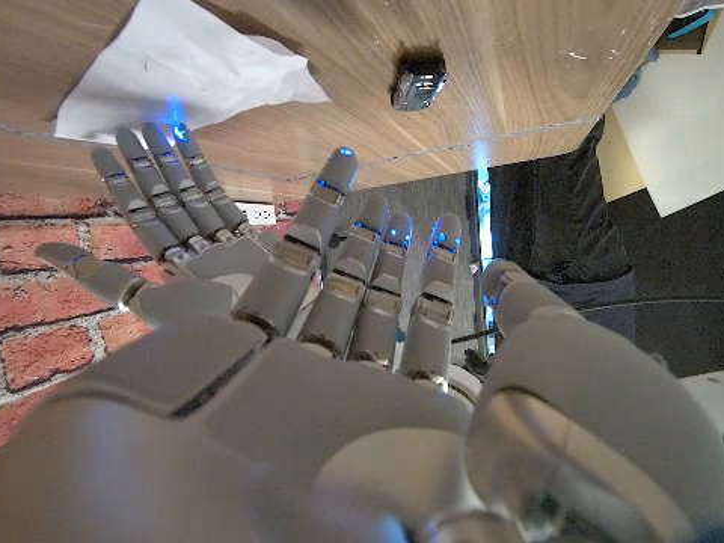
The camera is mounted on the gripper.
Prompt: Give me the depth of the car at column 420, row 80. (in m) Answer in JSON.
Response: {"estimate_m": 0.222}

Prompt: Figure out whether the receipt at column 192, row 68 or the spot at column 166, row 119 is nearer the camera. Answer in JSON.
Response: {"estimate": "receipt at column 192, row 68"}

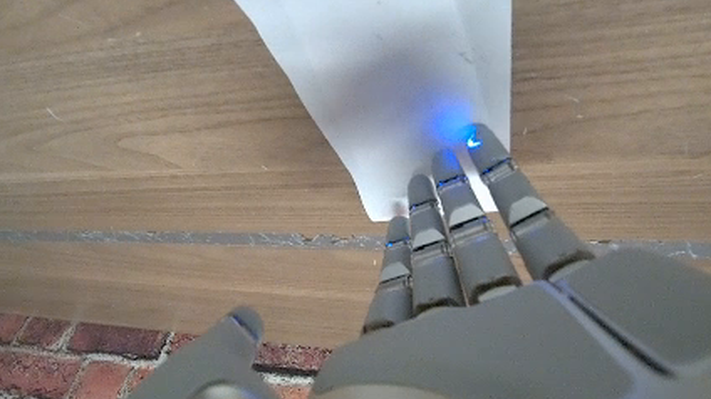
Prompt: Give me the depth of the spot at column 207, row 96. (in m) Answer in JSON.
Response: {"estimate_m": 0.190}

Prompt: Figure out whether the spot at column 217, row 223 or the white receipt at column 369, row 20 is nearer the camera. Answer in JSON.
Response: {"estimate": "white receipt at column 369, row 20"}

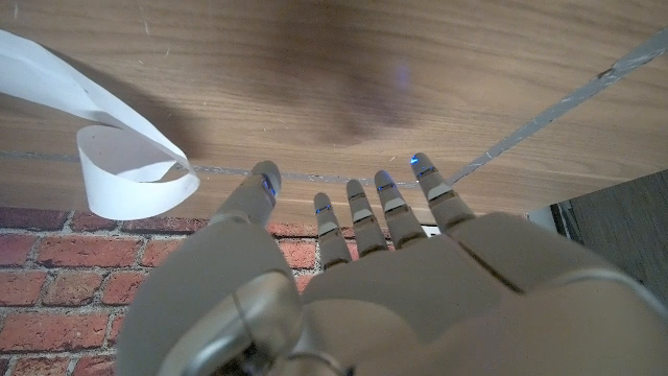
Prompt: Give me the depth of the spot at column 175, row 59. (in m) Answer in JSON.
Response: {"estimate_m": 0.152}

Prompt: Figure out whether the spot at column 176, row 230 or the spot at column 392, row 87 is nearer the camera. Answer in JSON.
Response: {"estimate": "spot at column 392, row 87"}

